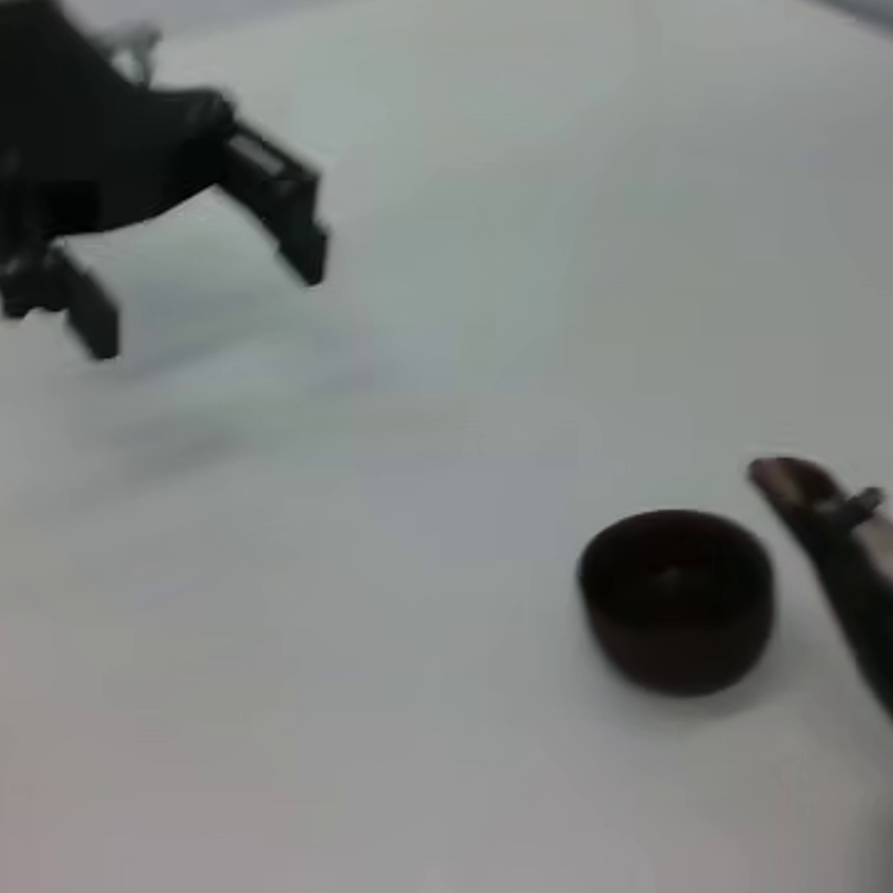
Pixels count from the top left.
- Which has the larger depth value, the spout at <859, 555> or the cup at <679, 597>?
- The cup.
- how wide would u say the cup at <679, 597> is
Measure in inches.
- 2.0 in.
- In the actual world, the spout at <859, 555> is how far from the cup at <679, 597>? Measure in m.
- 0.131 m.
